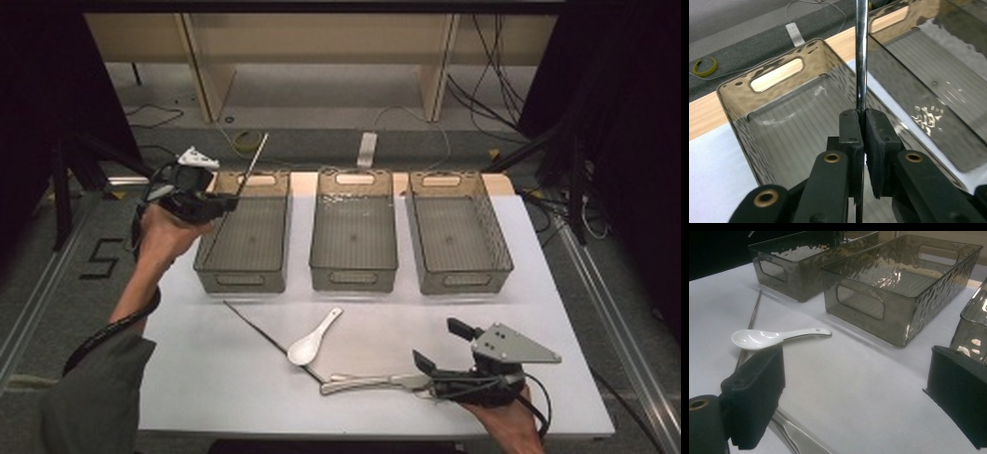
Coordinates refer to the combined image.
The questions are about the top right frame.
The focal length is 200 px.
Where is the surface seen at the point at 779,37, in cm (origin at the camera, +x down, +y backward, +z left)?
(-53.5, -147.2, 41.9)

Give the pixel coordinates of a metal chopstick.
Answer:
[860,60]

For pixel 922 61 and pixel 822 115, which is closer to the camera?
pixel 822 115

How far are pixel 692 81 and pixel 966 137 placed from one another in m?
1.555

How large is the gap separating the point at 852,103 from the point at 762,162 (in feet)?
0.498

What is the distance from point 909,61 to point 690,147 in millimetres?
374

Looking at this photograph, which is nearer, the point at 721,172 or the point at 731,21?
the point at 721,172

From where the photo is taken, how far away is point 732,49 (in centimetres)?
144.3

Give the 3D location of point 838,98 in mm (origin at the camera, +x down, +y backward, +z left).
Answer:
(-21, -323, -1)

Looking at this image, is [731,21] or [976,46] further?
[731,21]

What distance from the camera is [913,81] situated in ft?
0.807

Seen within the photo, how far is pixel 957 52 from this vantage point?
1.132 ft

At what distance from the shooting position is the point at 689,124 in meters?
0.346

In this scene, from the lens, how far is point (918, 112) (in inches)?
10.70

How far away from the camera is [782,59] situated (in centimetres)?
27.9

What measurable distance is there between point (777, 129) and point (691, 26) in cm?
183.0

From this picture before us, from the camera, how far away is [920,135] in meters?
0.283

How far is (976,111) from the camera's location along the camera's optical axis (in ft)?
0.964
